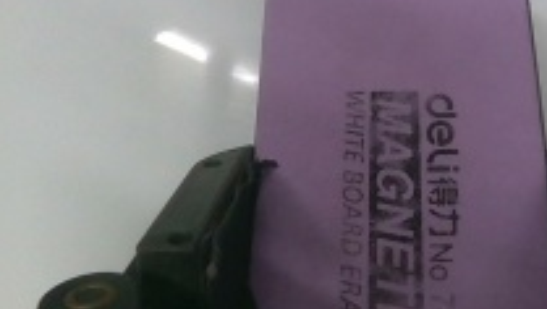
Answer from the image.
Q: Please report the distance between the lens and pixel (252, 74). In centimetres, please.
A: Somewhere near 14.0 centimetres.
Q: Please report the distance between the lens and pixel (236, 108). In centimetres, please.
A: Somewhere near 13.8 centimetres.
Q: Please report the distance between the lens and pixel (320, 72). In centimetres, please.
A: Somewhere near 9.2 centimetres.
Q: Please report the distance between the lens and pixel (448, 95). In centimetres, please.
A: Somewhere near 8.6 centimetres.
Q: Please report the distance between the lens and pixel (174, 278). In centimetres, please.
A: Somewhere near 6.9 centimetres.
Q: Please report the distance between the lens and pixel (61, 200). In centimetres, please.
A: Somewhere near 13.6 centimetres.
